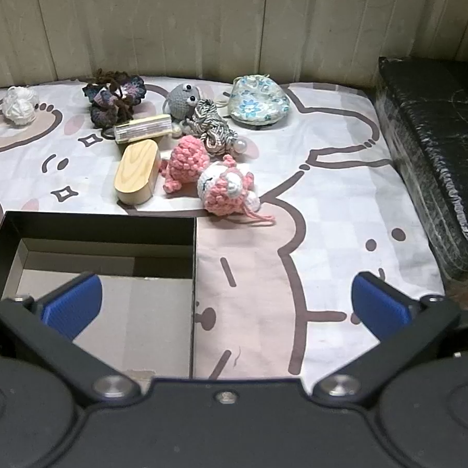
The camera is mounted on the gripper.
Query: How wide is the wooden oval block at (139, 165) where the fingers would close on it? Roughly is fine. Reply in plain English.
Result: Best guess: 5 cm.
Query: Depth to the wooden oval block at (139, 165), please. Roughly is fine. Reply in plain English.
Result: Approximately 45 cm.
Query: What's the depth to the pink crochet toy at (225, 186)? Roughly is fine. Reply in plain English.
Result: That's 40 cm.
